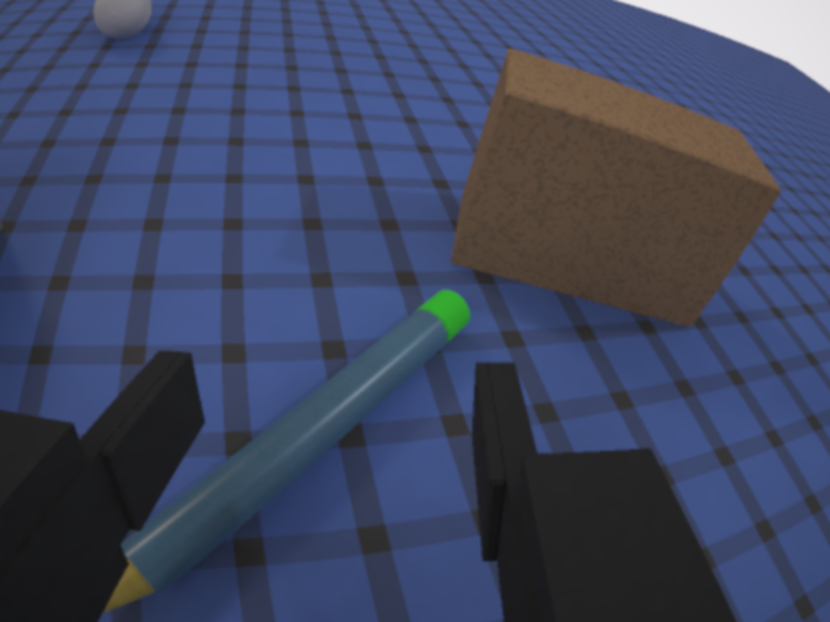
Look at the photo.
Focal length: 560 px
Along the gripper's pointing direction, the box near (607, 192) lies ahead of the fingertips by 0.09 m.
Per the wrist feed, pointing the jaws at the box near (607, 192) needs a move up.
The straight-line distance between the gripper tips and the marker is 0.03 m.
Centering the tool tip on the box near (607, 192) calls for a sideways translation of 0.07 m right.
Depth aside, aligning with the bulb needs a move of 0.16 m left and 0.10 m up.
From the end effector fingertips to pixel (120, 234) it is 0.12 m.
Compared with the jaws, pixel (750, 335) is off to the right.
